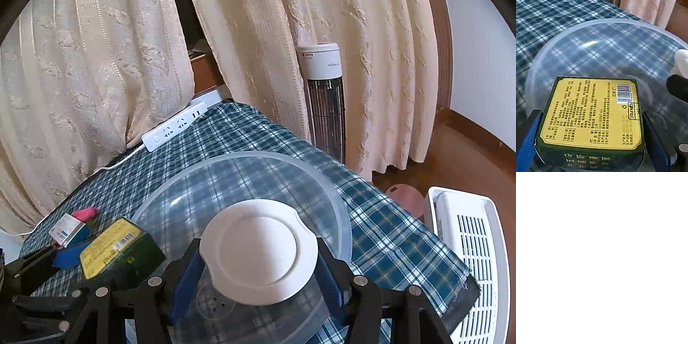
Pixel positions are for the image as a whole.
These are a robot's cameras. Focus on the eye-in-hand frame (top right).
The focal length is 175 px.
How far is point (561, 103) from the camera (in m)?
0.113
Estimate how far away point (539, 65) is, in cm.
18.6
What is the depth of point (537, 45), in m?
0.250
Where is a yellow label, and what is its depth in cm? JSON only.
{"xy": [593, 115], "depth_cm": 10.6}
